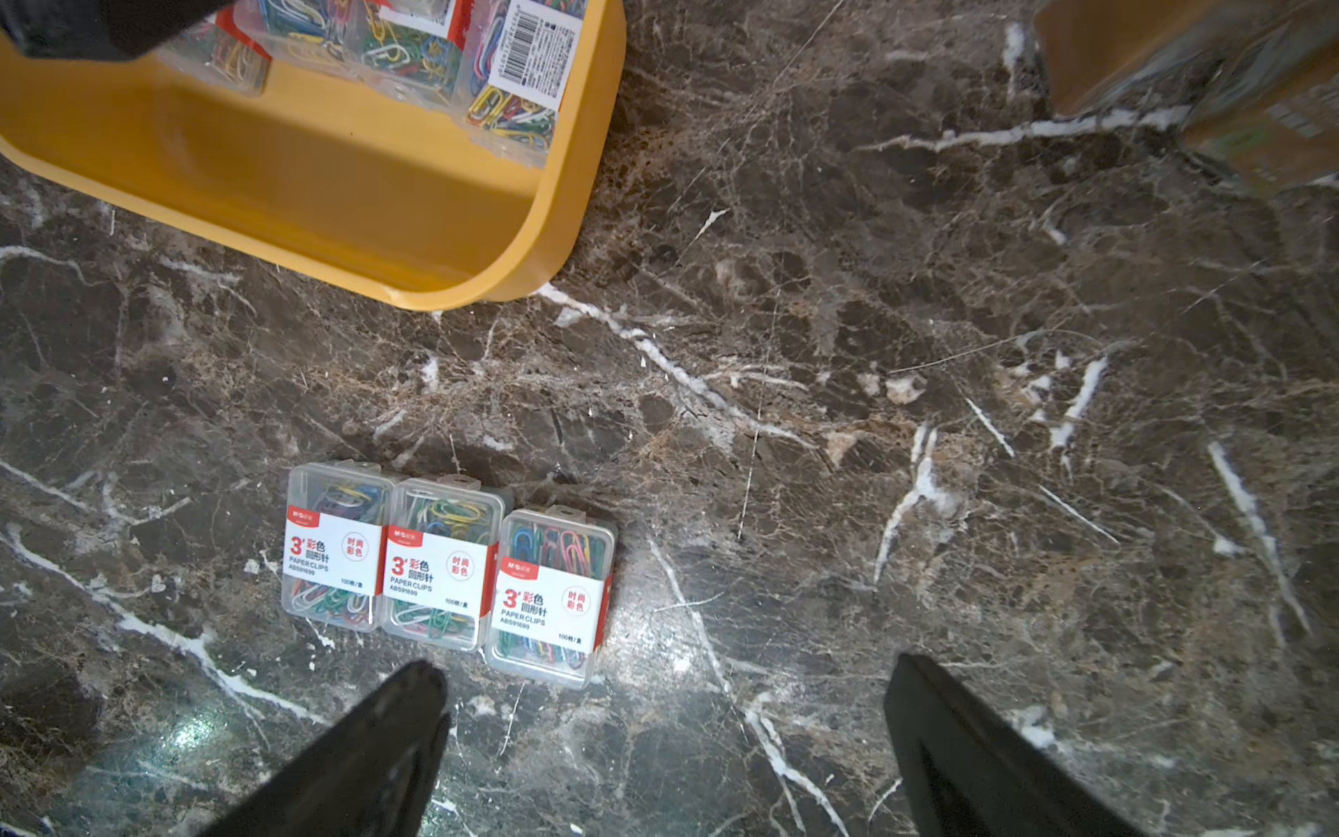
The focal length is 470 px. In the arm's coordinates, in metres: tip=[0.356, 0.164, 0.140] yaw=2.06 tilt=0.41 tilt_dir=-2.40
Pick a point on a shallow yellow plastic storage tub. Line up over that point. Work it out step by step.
Shallow yellow plastic storage tub: at (318, 176)
Going straight down, the gripper lands at: (700, 512)
Gap right in the image ≈ -0.185 m
Gap up in the image ≈ 0.150 m
Image right, in the arm's axes = (cos(yaw), sin(yaw)) = (cos(2.06), sin(2.06)) = (-0.470, 0.883)
Image up, in the arm's axes = (-sin(yaw), cos(yaw)) = (-0.883, -0.470)
Move = gap right * image right + gap up * image up = -0.185 * (-0.470, 0.883) + 0.150 * (-0.883, -0.470) = (-0.045, -0.234) m
New position = tip + move = (0.356, 0.164) + (-0.045, -0.234) = (0.311, -0.070) m
Distance to move = sqrt((-0.045)^2 + (-0.234)^2) = 0.238 m
Lined up before moving (within 0.02 m)? 0.238 >= 0.02, so no
